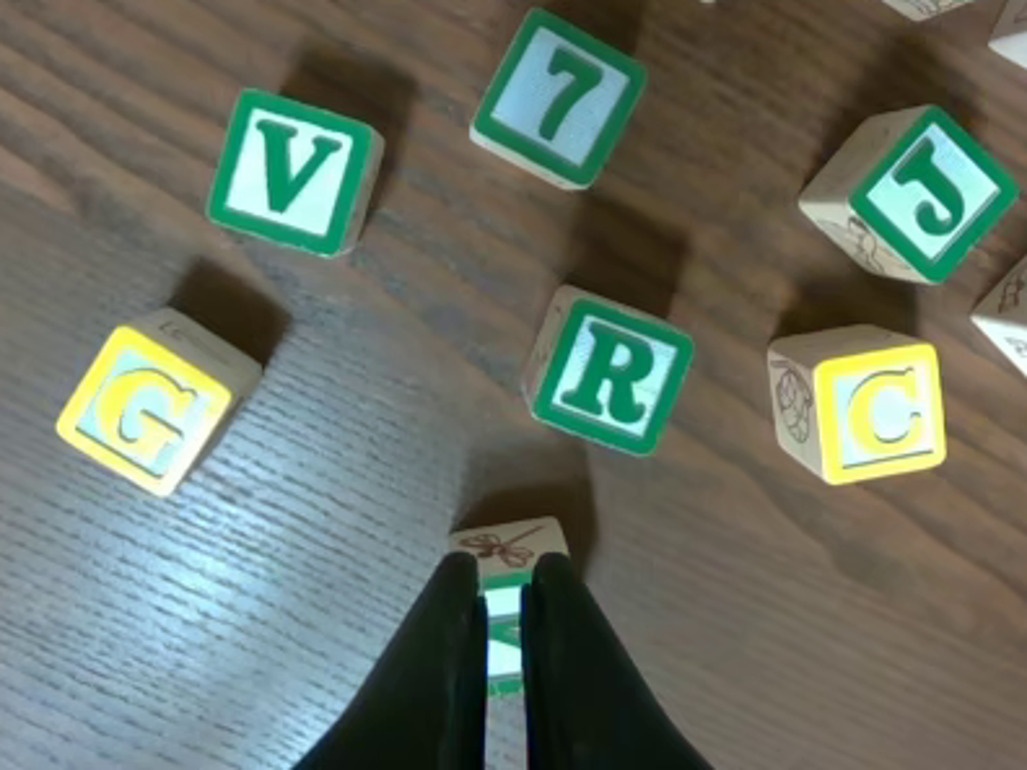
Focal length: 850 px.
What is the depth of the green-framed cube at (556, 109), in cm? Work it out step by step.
Actual span ~ 3.2 cm
Edge pixels: (526, 170), (592, 38)
Span in the image = sqrt((592 - 526)**2 + (170 - 38)**2) = 148 px
Distance = focal length * actual span / span in the image = 850 * 3.2 / 148 = 18.4 cm
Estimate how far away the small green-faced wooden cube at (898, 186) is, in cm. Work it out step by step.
Actual span ~ 3.8 cm
Edge pixels: (848, 139), (968, 250)
Span in the image = sqrt((968 - 848)**2 + (250 - 139)**2) = 163 px
Distance = focal length * actual span / span in the image = 850 * 3.8 / 163 = 19.8 cm
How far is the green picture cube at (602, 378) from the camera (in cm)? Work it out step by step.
Actual span ~ 3.1 cm
Edge pixels: (581, 437), (629, 309)
Span in the image = sqrt((629 - 581)**2 + (437 - 309)**2) = 137 px
Distance = focal length * actual span / span in the image = 850 * 3.1 / 137 = 19.2 cm
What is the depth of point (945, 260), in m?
0.19
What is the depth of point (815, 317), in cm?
22.1
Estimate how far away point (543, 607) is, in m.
0.08
